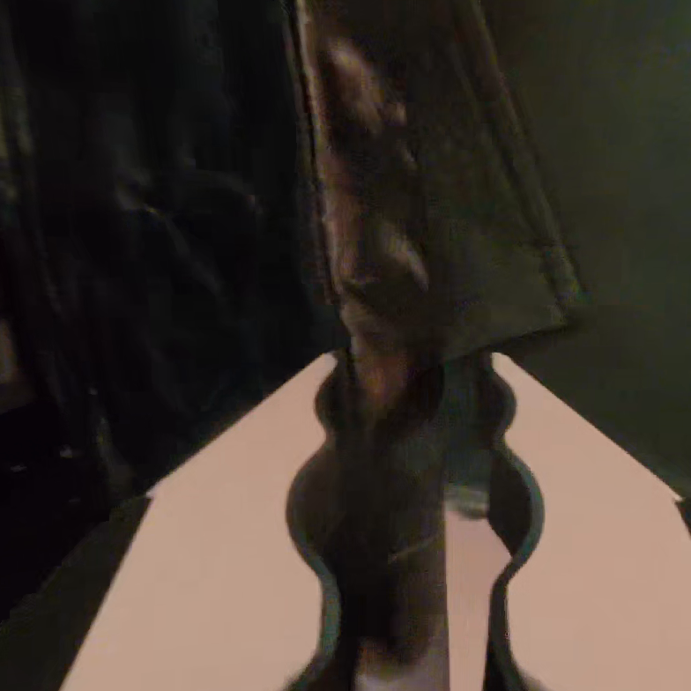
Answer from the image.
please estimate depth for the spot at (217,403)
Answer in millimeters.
233 millimeters
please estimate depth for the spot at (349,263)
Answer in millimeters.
127 millimeters
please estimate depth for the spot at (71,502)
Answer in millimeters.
327 millimeters
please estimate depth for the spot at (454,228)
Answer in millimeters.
233 millimeters
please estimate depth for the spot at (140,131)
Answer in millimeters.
238 millimeters
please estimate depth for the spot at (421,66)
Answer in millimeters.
227 millimeters
